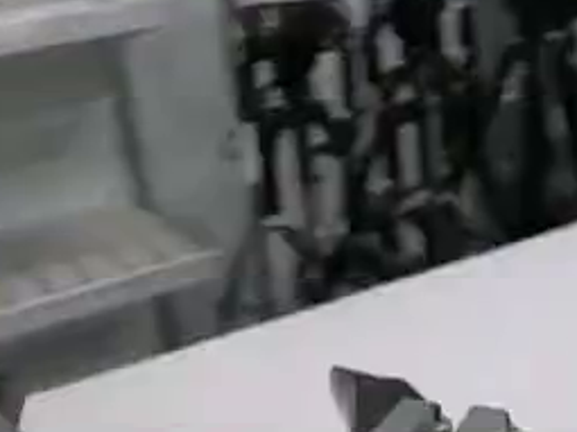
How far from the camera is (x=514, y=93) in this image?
1.631 metres

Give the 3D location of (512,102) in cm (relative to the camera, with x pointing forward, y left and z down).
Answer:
(165.4, -44.7, -23.4)

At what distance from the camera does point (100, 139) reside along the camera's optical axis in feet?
4.391

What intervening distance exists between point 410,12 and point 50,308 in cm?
81.9

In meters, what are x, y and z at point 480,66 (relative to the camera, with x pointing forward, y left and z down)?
(1.663, -0.388, -0.313)

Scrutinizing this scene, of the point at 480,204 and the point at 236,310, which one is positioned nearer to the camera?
the point at 236,310

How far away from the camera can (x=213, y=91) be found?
3.288 ft

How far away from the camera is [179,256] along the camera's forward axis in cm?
109.5

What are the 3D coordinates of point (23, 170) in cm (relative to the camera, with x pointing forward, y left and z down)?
(128.1, 47.4, -8.1)

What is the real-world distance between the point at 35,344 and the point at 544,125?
1045 millimetres

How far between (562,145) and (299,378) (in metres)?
1.064

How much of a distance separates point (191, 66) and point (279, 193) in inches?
14.54

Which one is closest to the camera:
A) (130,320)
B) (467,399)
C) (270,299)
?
(467,399)

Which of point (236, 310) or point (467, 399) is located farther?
point (236, 310)

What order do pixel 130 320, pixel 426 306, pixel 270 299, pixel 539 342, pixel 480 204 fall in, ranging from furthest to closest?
pixel 480 204, pixel 130 320, pixel 270 299, pixel 426 306, pixel 539 342

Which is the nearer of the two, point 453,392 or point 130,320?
point 453,392

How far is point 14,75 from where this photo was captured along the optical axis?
1242 millimetres

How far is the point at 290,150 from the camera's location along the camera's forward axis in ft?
4.377

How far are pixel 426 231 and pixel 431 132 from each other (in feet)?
0.594

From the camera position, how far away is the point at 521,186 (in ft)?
5.454

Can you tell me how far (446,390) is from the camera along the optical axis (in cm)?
56.6

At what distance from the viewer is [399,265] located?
4.699 feet

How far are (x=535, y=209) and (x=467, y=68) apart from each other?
31.5cm
